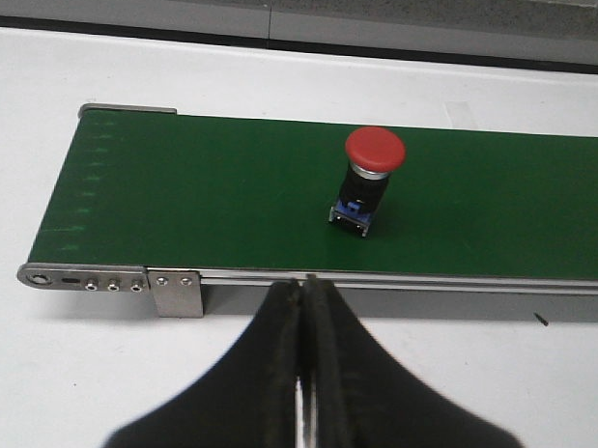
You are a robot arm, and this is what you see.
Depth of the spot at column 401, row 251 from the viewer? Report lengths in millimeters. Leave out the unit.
341
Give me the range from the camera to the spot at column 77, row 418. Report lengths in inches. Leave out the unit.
12.6
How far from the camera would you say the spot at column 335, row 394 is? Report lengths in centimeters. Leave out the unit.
7.4
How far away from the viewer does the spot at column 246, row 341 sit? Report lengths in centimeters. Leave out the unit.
8.9
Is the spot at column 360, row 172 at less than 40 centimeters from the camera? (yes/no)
yes
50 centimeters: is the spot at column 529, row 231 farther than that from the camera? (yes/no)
no
